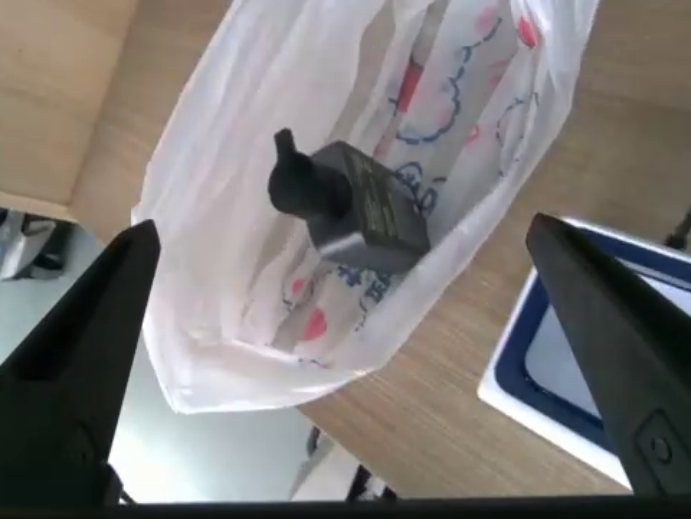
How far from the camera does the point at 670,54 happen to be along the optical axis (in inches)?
11.11

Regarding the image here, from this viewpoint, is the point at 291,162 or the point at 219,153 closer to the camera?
the point at 291,162

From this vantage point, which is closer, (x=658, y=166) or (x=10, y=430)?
(x=10, y=430)

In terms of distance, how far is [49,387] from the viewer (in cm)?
7.0

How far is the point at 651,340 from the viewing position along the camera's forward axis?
0.08 meters

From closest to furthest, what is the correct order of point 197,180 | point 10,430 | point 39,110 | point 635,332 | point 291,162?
point 10,430 < point 635,332 < point 291,162 < point 197,180 < point 39,110

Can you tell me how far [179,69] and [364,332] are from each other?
1.280 ft

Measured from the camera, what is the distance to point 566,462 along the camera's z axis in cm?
27.6

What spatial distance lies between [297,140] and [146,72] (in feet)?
1.04

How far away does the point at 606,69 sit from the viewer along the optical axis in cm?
29.6

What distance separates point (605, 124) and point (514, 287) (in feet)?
0.35

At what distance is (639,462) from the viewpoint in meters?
0.09

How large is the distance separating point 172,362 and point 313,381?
0.292ft

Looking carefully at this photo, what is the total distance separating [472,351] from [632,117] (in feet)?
0.54

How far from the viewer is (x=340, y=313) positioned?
1.135 ft

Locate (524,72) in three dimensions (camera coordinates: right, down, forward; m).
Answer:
(0.110, -0.116, 0.303)

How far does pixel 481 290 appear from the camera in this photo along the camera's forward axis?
0.31 m

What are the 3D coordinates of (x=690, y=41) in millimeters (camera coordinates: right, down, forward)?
(189, -120, 279)

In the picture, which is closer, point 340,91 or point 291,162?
point 291,162

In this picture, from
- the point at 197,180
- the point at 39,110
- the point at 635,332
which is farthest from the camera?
the point at 39,110

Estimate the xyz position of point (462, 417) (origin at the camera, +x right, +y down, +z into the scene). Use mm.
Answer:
(73, 99, 306)

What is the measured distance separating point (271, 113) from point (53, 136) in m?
0.40

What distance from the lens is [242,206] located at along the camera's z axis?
13.77 inches
